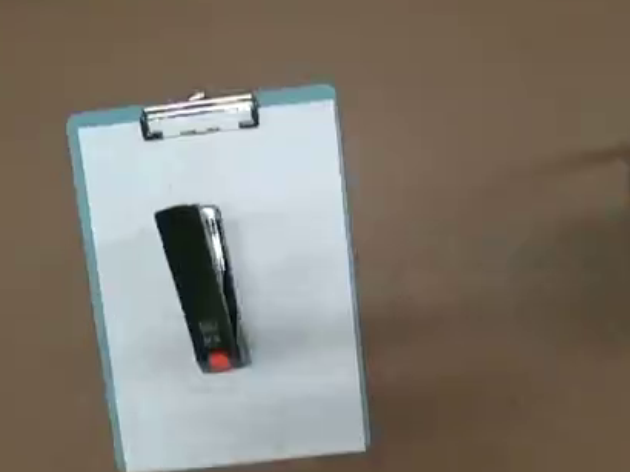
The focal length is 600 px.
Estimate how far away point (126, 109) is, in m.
0.481
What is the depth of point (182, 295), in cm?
44.5
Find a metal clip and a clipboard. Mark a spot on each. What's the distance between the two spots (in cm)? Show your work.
Metal clip: pixel (198, 116), depth ≈ 47.8 cm
Clipboard: pixel (260, 157), depth ≈ 48.3 cm
Offset in the image plane ≈ 5.9 cm
Depth offset = 48.3 - 47.8 = 0.5 cm
Total distance = √(offset in the image plane² + depth offset²) = √(5.9² + 0.5²) = 5.9 cm
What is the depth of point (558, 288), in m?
0.498
